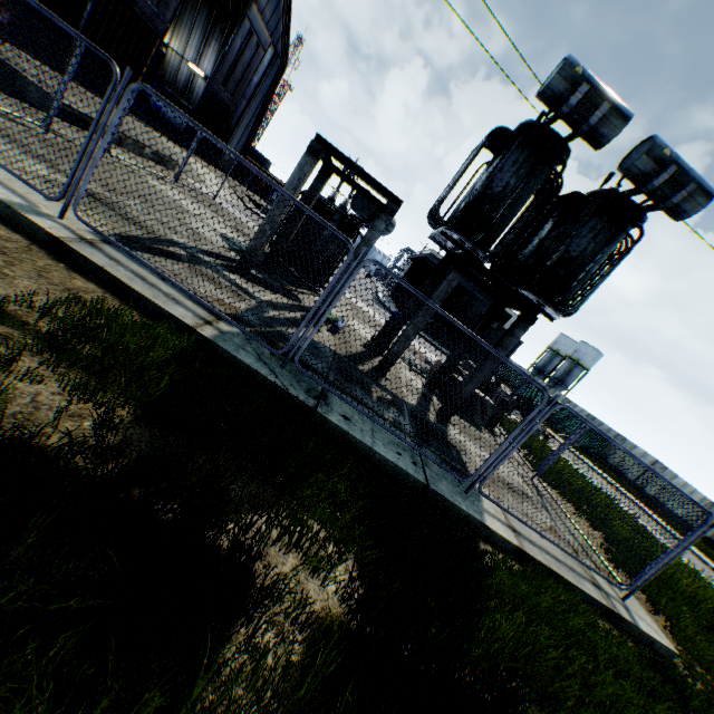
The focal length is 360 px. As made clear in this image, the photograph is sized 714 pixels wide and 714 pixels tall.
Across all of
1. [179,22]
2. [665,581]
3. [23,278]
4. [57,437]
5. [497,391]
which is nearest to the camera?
[57,437]

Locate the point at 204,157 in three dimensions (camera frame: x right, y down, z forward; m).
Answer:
(-12.70, -16.60, 29.77)

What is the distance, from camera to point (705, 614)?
7.91 metres

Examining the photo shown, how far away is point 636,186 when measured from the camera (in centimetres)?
773

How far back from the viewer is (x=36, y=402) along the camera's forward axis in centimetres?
266

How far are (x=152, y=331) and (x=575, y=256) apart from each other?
895 centimetres

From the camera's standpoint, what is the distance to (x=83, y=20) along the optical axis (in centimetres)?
1537

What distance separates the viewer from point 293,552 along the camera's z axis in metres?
3.00

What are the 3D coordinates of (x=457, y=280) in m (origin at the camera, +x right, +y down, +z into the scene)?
(2.46, -1.86, 8.71)

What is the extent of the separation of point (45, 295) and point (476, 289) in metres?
34.7

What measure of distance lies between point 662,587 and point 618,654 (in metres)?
5.01

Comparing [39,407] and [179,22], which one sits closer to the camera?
[39,407]

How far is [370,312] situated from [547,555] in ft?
48.1

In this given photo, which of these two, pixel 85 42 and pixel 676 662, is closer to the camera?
pixel 85 42

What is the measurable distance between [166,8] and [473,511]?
1054 inches

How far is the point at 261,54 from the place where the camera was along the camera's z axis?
27703mm

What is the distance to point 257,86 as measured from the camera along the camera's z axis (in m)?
30.0

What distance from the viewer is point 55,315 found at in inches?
141

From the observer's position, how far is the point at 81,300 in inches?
152

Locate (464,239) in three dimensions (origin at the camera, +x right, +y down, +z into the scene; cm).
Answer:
(250, -274, 830)

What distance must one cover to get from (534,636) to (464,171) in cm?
894

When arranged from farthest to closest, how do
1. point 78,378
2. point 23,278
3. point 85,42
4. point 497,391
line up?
point 497,391 → point 85,42 → point 23,278 → point 78,378

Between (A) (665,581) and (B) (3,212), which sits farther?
(A) (665,581)
